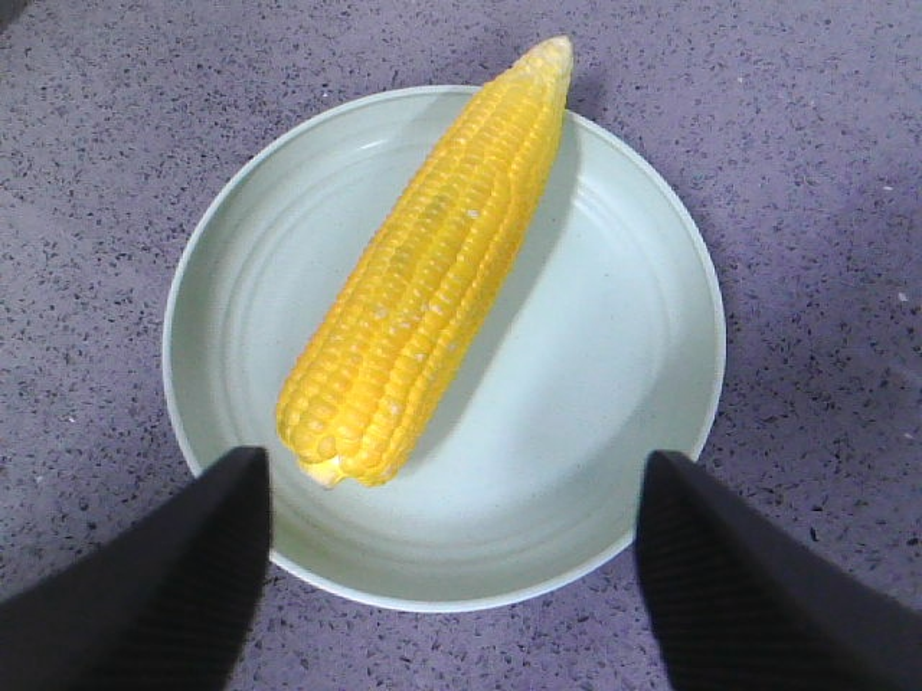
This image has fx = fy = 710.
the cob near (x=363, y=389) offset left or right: left by 2.8 centimeters
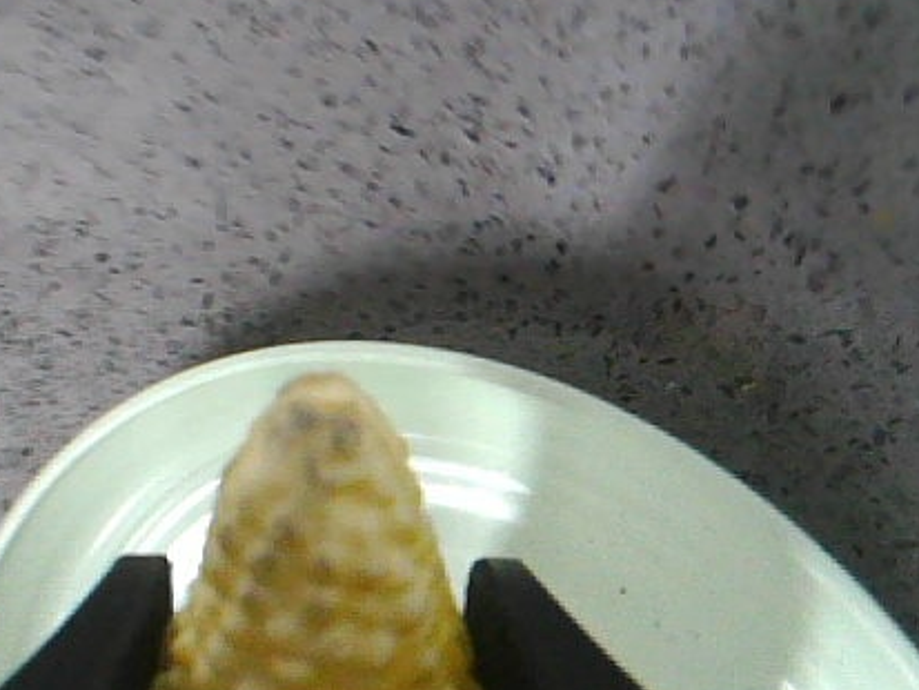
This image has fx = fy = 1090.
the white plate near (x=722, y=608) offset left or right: right by 5.8 centimeters
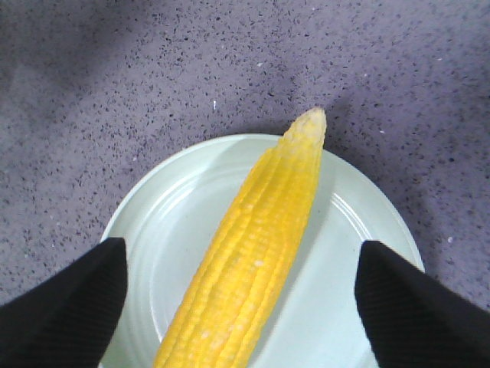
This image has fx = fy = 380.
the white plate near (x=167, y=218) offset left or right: left by 4.9 centimeters
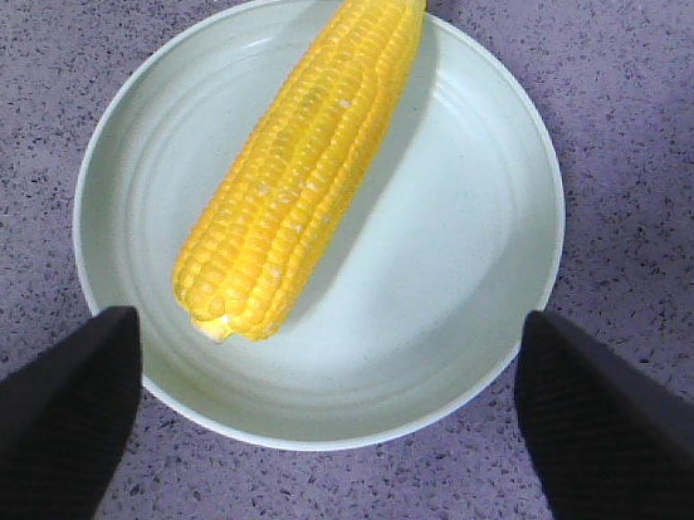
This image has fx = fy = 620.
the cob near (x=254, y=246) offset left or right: left by 2.6 centimeters
